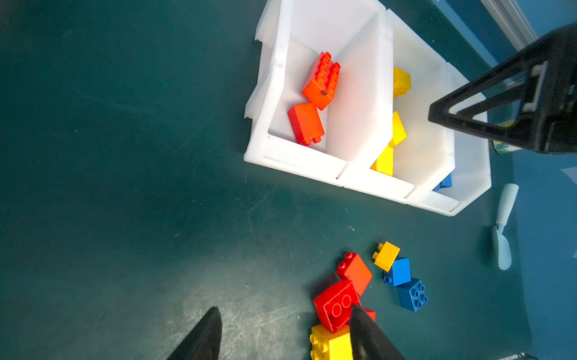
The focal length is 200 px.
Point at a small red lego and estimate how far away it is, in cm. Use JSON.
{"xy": [333, 303], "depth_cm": 22.0}
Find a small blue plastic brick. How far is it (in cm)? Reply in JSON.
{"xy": [411, 290], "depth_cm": 28.6}
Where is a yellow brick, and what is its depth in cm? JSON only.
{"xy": [385, 256], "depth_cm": 27.1}
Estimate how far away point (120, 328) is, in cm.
15.2
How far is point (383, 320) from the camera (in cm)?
27.7
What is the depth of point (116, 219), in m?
0.157
